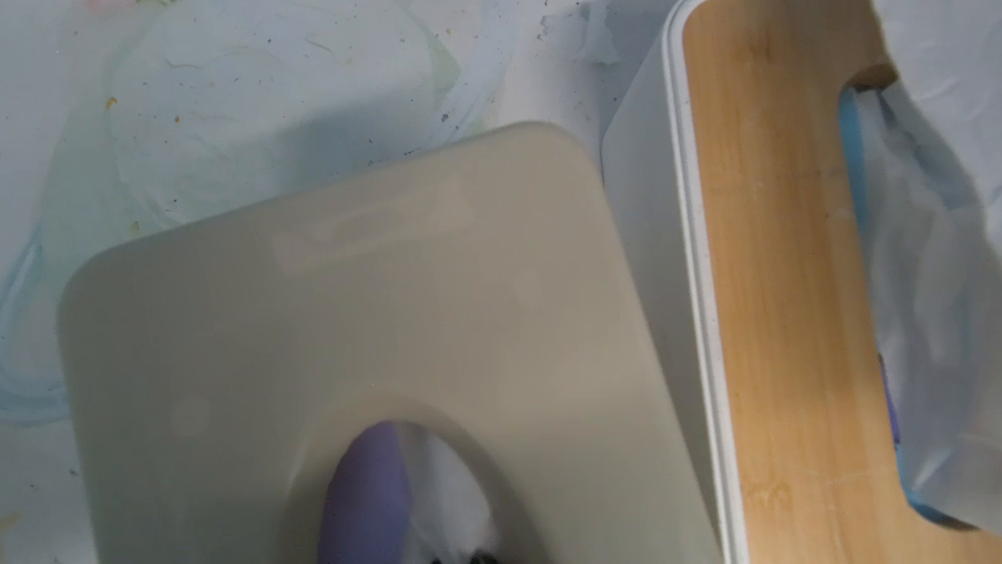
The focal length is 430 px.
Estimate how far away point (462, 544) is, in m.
0.092
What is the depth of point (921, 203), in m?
0.108
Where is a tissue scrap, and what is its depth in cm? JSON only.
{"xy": [577, 33], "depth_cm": 18.9}
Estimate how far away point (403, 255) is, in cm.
9.4
